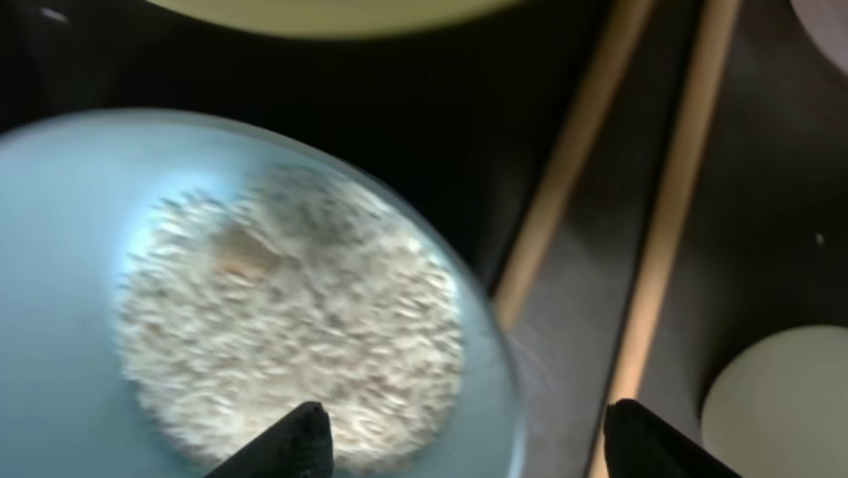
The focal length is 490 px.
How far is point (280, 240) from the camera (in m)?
0.122
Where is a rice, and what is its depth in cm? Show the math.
Location: (286, 300)
Opposite edges: (119, 307), (458, 328)
Size in pixels = sqrt((458 - 119)^2 + (328 - 307)^2) = 340 px
True size: about 8.5 cm
Distance from the camera = focal length * true size / size in pixels = 490 * 8.5 / 340 = 12.2 cm
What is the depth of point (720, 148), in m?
0.122
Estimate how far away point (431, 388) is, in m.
0.137
